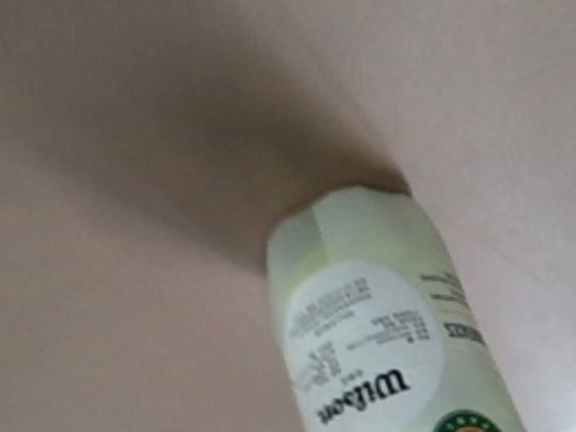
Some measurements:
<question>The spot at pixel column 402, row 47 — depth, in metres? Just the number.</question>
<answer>0.288</answer>
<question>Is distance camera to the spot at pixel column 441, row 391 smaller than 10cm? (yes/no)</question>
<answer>no</answer>
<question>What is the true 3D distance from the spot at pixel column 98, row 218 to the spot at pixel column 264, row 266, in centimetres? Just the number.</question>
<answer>8.2</answer>
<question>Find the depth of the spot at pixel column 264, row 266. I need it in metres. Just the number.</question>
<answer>0.369</answer>
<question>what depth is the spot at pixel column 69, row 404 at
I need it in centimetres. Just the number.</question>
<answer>41.7</answer>
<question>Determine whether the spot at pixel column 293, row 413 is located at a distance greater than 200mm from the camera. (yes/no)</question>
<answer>yes</answer>
